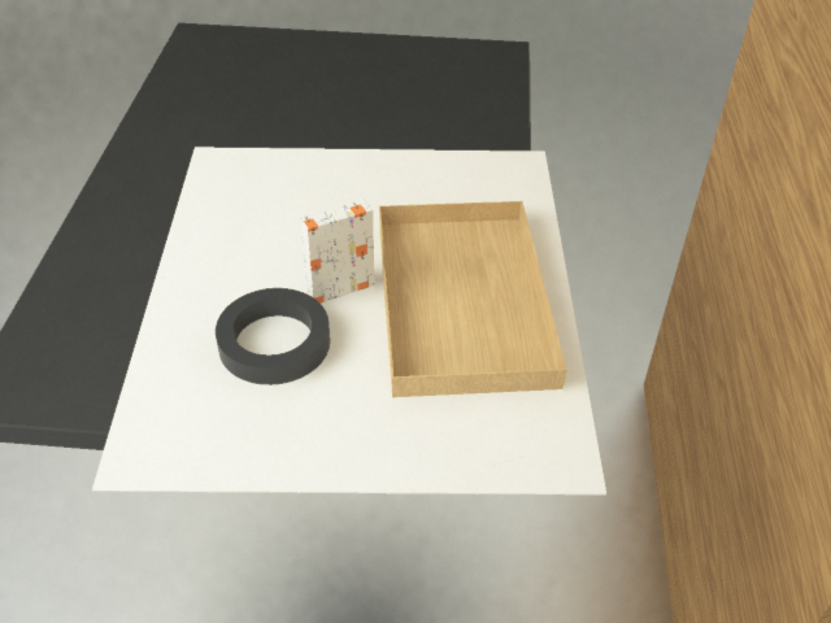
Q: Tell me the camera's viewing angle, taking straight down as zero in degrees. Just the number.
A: 46
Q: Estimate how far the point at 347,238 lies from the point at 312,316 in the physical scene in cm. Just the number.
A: 8.4
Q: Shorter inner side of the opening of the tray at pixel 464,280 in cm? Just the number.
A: 15.9
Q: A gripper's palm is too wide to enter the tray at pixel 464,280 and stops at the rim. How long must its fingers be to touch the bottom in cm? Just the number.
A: 2.6
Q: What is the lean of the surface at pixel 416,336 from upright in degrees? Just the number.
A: 90
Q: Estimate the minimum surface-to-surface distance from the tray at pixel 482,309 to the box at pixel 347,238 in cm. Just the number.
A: 1.0
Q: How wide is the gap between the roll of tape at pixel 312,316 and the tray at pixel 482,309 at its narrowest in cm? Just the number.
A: 5.7
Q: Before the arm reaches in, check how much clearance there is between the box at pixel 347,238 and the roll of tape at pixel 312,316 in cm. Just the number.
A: 0.9
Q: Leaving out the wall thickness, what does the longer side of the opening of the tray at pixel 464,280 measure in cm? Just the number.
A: 25.3
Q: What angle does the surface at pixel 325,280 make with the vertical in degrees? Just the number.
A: 0
